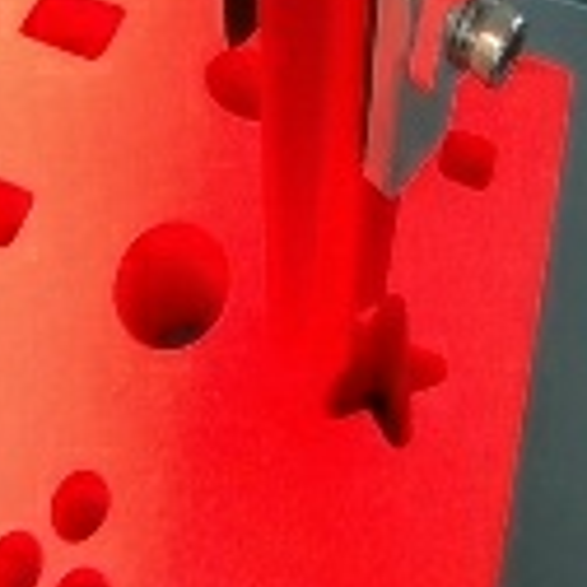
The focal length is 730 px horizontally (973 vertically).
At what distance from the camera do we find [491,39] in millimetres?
105

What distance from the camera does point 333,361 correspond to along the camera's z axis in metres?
0.185

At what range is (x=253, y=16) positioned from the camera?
14.5 cm

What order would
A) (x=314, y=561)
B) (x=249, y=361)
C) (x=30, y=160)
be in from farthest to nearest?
(x=30, y=160) > (x=249, y=361) > (x=314, y=561)

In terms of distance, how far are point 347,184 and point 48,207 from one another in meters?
0.132

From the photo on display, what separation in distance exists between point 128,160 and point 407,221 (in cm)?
9.6

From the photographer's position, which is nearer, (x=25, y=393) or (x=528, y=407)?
(x=25, y=393)

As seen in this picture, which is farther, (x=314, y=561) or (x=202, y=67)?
(x=202, y=67)

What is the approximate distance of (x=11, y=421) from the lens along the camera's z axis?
0.207 meters

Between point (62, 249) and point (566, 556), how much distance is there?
0.181 meters

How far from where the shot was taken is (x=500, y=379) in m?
0.216

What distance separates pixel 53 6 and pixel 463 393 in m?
0.194

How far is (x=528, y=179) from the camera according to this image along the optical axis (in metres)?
0.247

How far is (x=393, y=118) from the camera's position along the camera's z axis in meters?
0.120

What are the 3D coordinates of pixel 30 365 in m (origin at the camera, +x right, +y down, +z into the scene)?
(-0.077, 0.016, 0.214)

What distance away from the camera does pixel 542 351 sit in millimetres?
276

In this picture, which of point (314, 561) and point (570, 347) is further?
point (570, 347)

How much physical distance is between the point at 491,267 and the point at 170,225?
10.4 centimetres

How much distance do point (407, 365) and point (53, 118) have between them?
0.138 meters

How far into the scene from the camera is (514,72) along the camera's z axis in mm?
267

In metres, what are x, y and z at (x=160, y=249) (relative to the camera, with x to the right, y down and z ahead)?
(-0.044, -0.011, 0.240)

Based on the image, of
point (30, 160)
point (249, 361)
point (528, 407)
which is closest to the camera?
point (249, 361)

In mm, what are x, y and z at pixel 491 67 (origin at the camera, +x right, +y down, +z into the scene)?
(29, -25, 107)
